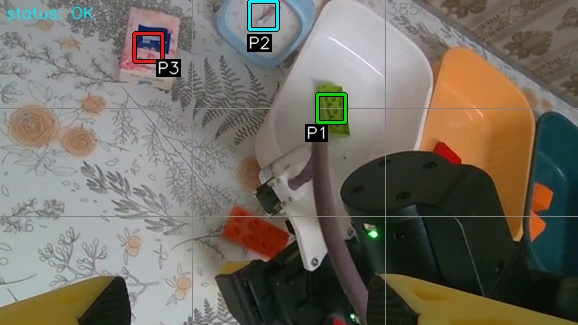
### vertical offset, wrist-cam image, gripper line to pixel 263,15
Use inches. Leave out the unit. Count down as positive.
-0.1

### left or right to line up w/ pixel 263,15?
right

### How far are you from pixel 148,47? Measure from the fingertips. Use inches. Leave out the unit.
13.6

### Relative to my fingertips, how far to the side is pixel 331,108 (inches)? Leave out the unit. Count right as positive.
4.0

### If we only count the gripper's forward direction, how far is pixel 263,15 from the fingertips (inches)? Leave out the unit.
14.9

